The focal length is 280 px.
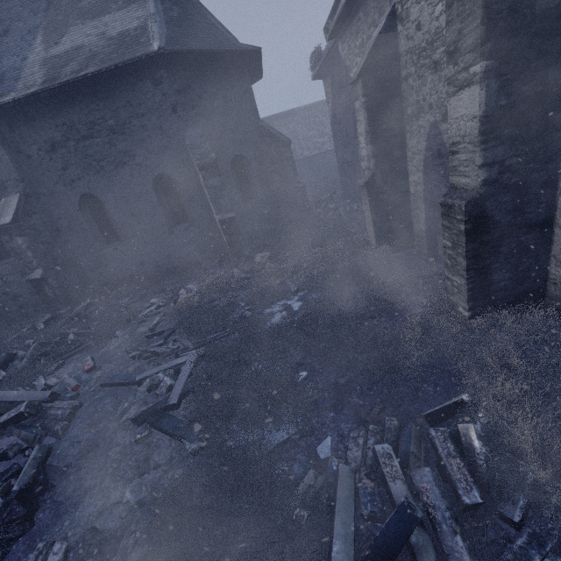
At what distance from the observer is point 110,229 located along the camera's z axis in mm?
10961

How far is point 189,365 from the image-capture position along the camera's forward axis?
18.1 ft

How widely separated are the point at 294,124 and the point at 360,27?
1257 inches

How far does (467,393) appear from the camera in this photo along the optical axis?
356 cm

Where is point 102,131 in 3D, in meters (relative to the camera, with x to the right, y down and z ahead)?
(-6.05, -5.04, 9.52)

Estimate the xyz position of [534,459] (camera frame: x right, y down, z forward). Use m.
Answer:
(2.53, 1.79, 2.79)

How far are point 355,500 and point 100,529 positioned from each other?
3086 mm

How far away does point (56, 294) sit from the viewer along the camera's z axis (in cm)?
990

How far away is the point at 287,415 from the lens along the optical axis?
4.15m

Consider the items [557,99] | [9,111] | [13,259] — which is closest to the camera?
[557,99]

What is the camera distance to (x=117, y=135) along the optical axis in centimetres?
958

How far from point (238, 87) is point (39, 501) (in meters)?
12.6

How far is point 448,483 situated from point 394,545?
1.07 meters

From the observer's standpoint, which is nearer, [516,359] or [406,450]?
[406,450]

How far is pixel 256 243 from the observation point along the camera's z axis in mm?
12125

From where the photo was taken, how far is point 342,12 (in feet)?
27.4

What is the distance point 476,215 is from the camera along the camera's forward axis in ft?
12.7

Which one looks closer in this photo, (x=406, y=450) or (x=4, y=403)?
(x=406, y=450)

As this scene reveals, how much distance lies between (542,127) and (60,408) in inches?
361

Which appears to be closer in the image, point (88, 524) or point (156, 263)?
point (88, 524)

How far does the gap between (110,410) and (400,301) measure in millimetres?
6301

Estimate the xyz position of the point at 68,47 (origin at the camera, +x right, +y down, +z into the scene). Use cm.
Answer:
(-695, -764, 921)

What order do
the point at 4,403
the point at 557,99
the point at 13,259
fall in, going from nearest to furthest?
1. the point at 557,99
2. the point at 4,403
3. the point at 13,259
